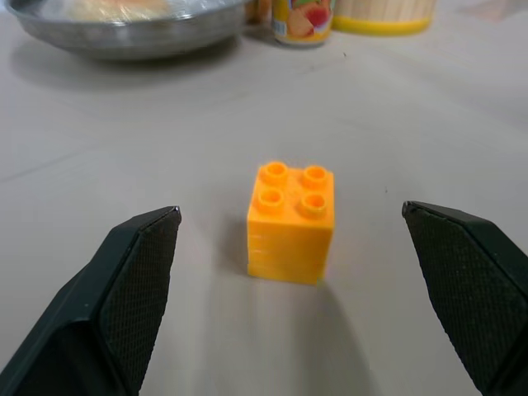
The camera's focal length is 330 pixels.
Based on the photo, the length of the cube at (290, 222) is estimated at 4.6 centimetres.
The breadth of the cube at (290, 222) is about 3.1 centimetres.
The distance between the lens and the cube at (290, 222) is 11.5 centimetres.
